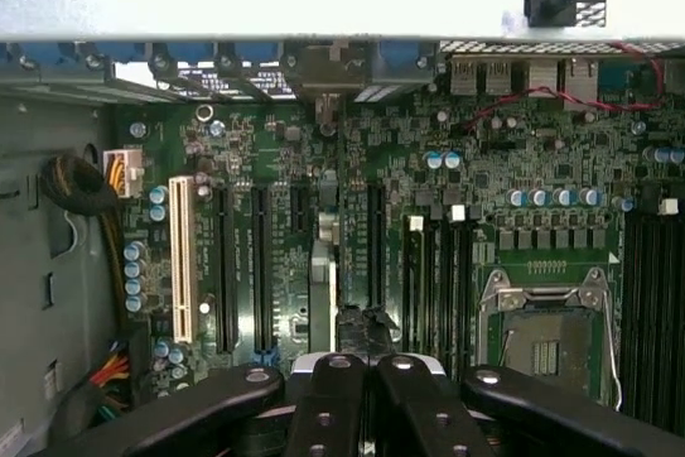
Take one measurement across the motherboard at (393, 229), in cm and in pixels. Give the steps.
True size ≈ 27.5 cm
Edges: (124, 227), (626, 231)
Size in pixels = √((626 - 124)² + (231 - 227)²) = 502 px
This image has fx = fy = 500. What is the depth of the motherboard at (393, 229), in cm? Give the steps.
Distance from the camera = focal length · true size / size in pixels = 500 · 27.5 / 502 = 27.4 cm
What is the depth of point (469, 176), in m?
0.269
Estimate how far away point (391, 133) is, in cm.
26.6
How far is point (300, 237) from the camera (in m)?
0.268
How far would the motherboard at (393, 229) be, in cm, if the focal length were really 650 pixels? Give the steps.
Distance from the camera = focal length · true size / size in pixels = 650 · 27.5 / 502 = 35.6 cm
